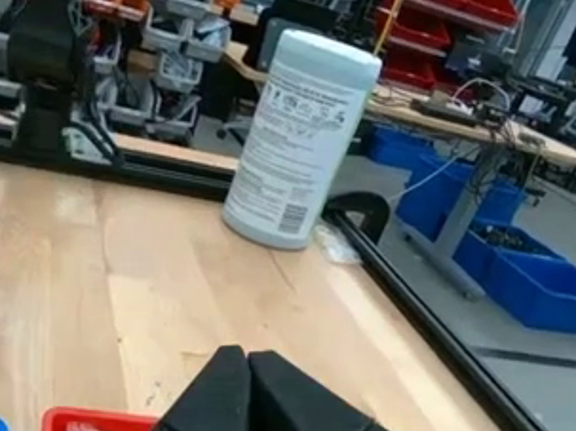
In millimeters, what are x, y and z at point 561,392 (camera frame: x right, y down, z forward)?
(1043, 693, 2533)

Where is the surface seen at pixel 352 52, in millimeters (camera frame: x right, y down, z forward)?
(60, -161, 645)

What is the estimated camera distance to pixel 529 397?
2396 millimetres

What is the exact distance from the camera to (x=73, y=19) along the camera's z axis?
60.1 cm

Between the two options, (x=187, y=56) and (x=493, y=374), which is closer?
(x=493, y=374)

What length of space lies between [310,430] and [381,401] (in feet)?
1.408

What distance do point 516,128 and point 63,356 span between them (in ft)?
9.492

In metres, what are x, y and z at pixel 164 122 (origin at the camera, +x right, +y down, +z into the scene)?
(-0.467, -0.346, 2.278)

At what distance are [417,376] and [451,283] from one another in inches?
107.34

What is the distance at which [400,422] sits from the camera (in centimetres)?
46.1

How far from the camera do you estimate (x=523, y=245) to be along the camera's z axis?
136.47 inches

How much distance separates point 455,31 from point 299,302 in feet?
11.916

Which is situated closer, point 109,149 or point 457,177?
point 109,149

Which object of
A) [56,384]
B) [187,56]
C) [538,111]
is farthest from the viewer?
[538,111]

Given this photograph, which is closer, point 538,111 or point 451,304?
point 451,304

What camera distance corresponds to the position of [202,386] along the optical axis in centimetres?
8.3

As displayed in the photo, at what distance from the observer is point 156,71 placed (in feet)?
7.311

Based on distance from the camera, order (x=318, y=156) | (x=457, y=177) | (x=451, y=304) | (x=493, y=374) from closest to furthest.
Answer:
(x=493, y=374), (x=318, y=156), (x=451, y=304), (x=457, y=177)

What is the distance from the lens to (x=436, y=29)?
3850 millimetres

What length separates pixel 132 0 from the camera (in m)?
2.128

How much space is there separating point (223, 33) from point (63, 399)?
79.94 inches

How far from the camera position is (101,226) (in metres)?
0.577

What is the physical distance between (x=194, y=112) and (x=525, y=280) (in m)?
1.720
